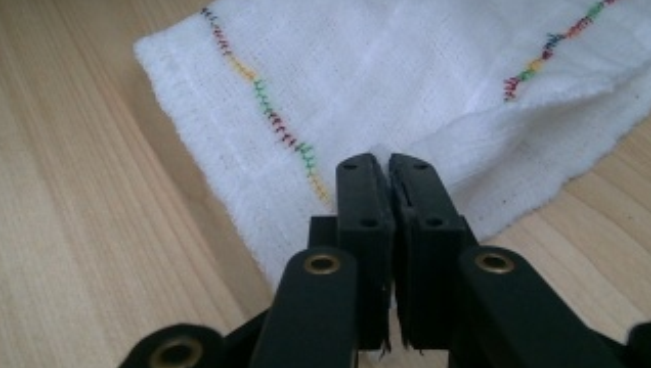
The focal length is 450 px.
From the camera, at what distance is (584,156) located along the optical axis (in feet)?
0.509

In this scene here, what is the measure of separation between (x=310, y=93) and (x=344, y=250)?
0.298ft

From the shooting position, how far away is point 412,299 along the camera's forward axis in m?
0.076

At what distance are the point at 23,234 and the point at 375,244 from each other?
0.374 feet

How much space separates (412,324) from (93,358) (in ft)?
0.299

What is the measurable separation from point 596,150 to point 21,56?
213mm

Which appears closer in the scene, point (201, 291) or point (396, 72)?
point (201, 291)

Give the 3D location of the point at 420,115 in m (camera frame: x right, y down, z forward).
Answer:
(0.033, -0.024, 0.152)

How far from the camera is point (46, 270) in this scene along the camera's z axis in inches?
5.17

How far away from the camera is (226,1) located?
171 millimetres

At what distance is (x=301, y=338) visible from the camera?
56 millimetres

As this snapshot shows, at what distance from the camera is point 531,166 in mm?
146

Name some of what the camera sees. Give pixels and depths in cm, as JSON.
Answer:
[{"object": "cloth", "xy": [424, 48], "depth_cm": 16.2}]

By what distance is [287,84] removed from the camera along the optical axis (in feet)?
0.519

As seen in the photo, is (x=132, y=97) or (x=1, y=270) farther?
(x=132, y=97)

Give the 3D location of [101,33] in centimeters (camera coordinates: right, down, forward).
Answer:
(-8.6, -5.8, 17.1)

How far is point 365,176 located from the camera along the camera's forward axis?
0.095 meters

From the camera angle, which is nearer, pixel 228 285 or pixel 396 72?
pixel 228 285
